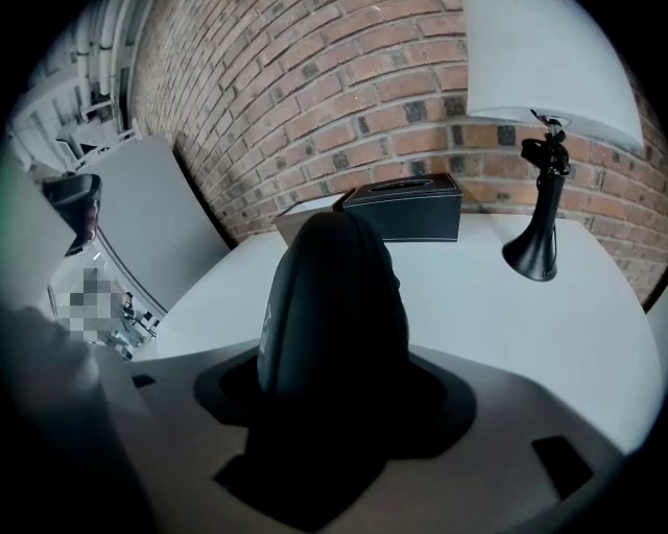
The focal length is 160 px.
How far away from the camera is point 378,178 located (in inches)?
13.71

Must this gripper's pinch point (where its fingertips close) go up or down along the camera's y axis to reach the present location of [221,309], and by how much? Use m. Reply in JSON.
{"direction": "down", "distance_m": 0.065}

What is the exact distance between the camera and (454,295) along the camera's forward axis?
17.5cm

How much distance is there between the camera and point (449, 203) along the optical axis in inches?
7.99

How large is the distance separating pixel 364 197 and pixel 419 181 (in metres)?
0.114

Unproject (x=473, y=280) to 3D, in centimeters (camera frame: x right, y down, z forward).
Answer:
(19.6, 2.4, 17.8)

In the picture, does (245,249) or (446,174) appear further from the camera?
(245,249)

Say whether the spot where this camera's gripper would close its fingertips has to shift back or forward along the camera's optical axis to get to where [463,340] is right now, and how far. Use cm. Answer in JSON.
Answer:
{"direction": "forward", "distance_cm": 2.6}

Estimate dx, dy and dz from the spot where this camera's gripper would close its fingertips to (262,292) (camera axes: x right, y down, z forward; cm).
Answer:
(-15.4, 1.4, 22.9)

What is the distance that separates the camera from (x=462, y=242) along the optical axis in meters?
0.235

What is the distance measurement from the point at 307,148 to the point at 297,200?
0.174 metres

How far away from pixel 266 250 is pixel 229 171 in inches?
15.68

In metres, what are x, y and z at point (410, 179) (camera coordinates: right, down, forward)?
(0.159, -0.172, 0.285)

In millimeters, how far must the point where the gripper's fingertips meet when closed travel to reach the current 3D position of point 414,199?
238

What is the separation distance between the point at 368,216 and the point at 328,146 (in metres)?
0.225

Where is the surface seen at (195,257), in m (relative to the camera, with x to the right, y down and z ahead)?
(-0.725, -0.030, 0.670)

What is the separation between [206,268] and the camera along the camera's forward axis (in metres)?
0.720

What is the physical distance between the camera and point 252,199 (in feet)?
1.933

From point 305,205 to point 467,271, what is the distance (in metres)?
0.426

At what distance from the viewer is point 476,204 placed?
0.273 meters

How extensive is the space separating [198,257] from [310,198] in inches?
27.49

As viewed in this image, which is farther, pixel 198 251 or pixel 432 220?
pixel 198 251

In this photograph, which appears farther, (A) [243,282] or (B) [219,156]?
(B) [219,156]

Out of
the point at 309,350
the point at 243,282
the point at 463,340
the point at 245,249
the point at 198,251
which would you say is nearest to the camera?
the point at 309,350

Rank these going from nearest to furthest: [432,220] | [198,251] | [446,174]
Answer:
[432,220]
[446,174]
[198,251]

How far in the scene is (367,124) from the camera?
0.891ft

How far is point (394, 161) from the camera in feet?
0.998
